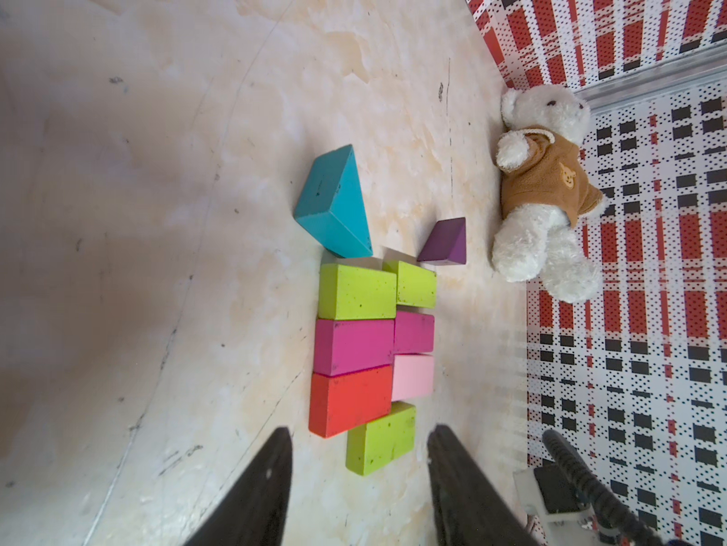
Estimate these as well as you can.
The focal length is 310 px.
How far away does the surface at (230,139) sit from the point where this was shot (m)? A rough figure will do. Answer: Somewhere near 0.14 m.
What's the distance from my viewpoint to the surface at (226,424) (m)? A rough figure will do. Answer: Its depth is about 0.14 m.
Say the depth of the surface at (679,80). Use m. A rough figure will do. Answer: 0.51 m, roughly.
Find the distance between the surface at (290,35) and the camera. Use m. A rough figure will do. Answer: The depth is 0.17 m.
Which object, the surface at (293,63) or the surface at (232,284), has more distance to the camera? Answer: Farther: the surface at (293,63)
